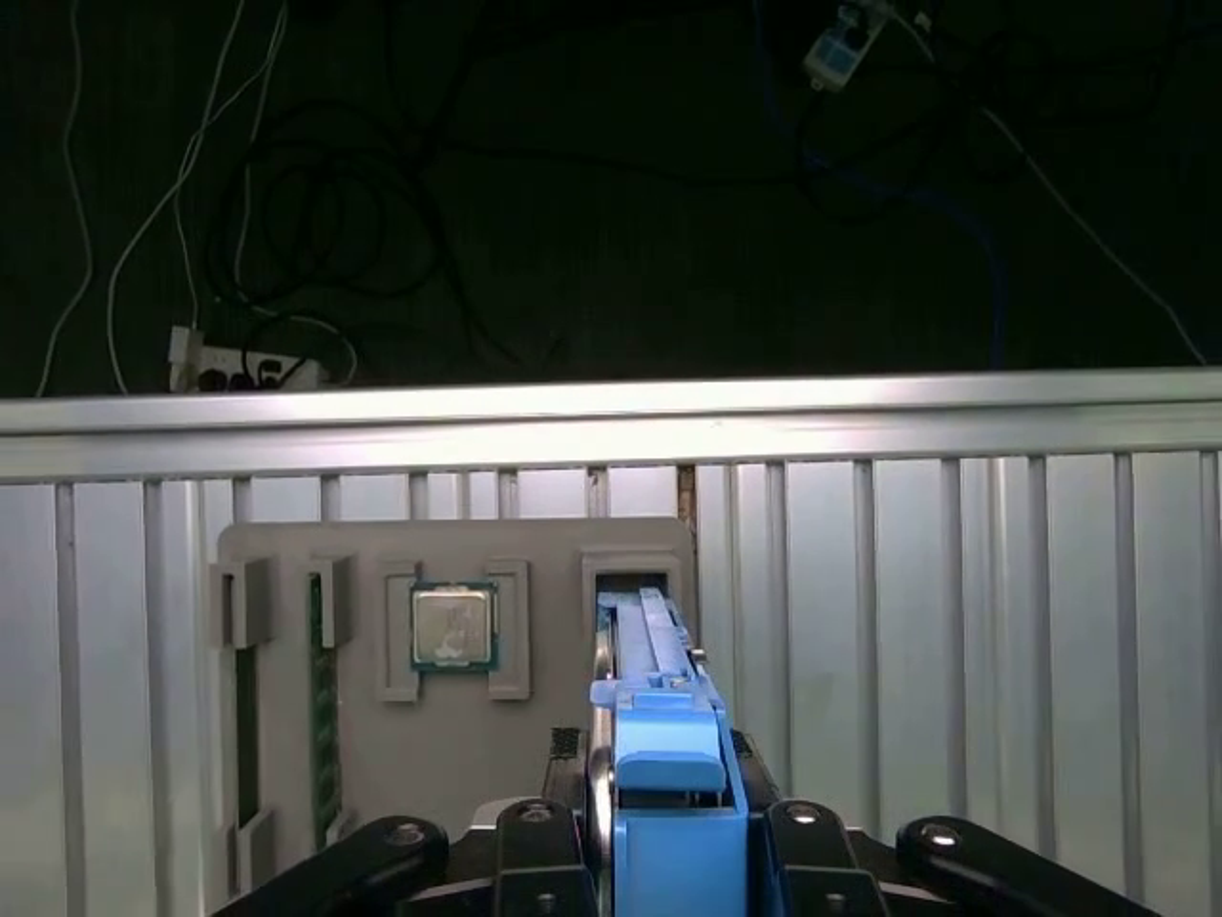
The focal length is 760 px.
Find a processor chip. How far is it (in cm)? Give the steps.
Location: (455, 612)
Opposite edges: (454, 585), (454, 667)
Size in pixels = 667 − 585 = 82 px
Real size ≈ 3.5 cm
Distance = focal length × real size ÷ size in pixels = 760 × 3.5 ÷ 82 = 32.4 cm
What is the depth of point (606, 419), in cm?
33.9
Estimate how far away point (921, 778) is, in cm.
34.0
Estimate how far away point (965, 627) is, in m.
0.34
